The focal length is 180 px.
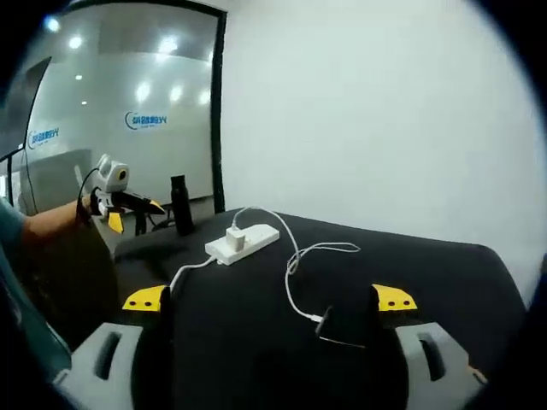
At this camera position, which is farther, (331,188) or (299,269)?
(331,188)

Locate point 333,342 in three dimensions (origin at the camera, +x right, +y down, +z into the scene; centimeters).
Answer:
(8.4, 18.7, 18.4)

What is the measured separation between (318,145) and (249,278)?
537mm

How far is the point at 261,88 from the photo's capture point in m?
0.760

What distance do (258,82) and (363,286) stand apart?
37.11 inches

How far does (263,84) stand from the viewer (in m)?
0.745

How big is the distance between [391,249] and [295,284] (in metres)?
0.300

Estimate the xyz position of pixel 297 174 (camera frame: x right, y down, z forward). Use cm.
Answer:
(10.3, -12.9, 74.7)

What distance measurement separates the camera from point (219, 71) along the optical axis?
91.3cm

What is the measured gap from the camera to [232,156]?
0.989 meters

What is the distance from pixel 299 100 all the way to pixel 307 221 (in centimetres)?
50.6

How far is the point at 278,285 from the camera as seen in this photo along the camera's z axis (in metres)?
0.329

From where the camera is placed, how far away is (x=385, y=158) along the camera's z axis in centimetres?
49.9

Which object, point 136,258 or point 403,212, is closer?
point 136,258

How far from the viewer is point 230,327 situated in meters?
0.221

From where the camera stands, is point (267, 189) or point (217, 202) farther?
point (217, 202)

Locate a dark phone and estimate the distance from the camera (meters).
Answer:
(342, 323), 0.215 meters

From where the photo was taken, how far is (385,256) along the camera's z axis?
1.270 ft
